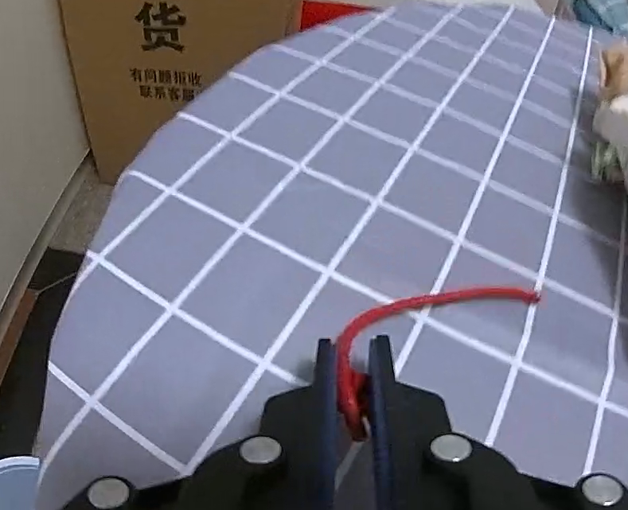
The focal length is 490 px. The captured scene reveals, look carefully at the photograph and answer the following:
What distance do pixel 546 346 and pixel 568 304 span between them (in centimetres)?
2.2

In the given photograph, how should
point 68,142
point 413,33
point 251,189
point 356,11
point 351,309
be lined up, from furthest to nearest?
point 356,11
point 68,142
point 413,33
point 251,189
point 351,309

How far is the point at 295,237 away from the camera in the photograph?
0.542 ft

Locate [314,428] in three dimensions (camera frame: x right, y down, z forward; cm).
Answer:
(0.0, 3.4, 9.3)

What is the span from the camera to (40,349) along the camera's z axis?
85.6 centimetres

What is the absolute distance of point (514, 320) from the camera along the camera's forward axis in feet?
0.495

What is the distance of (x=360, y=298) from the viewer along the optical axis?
152 mm

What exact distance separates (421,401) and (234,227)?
9.3 cm

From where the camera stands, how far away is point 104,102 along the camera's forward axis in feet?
3.086

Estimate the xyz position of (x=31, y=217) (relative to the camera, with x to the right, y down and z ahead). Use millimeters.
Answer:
(-582, -69, 884)

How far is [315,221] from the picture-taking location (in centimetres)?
17.1

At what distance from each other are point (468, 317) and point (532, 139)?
11.5 centimetres

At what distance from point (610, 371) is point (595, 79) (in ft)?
0.730

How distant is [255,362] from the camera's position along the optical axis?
0.444 ft

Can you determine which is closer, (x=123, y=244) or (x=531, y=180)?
(x=123, y=244)

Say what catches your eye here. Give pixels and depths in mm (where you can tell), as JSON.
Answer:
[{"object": "grey checked tablecloth", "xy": [344, 177], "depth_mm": 186}, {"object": "red string", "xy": [447, 297]}]

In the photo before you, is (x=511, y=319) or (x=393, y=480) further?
(x=511, y=319)

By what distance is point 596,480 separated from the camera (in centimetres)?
6.4
